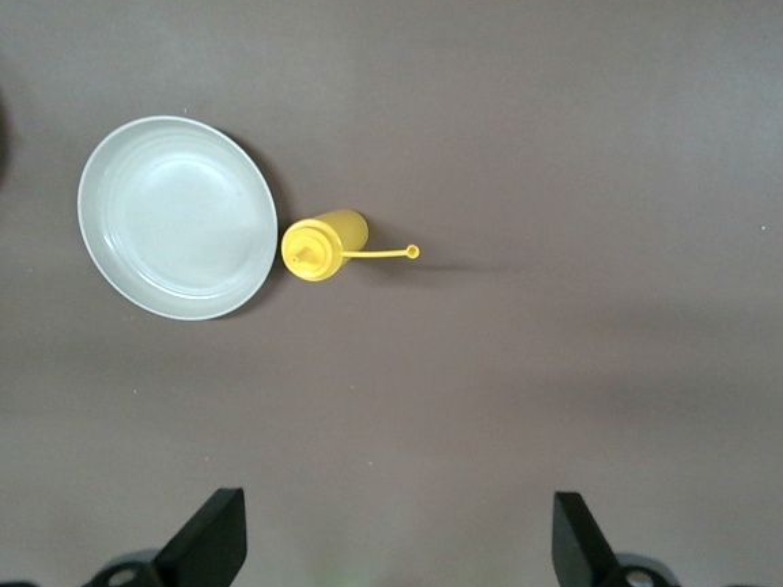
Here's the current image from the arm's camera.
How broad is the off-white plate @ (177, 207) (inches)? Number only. 7.8
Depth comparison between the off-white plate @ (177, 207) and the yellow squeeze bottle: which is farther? off-white plate
